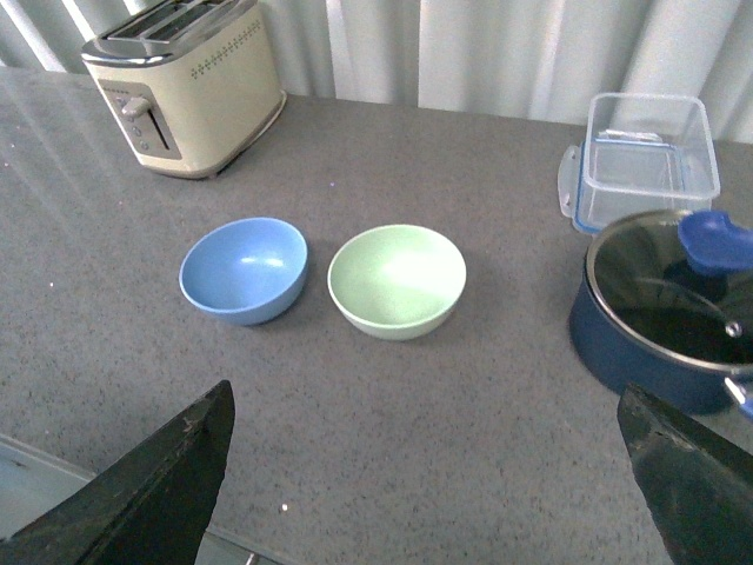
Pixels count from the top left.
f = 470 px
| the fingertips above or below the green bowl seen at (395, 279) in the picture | below |
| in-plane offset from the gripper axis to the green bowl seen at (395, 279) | right by 11 millimeters and down by 176 millimeters |
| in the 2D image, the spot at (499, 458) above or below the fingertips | below |
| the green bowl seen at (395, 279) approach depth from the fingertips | 368 millimeters |
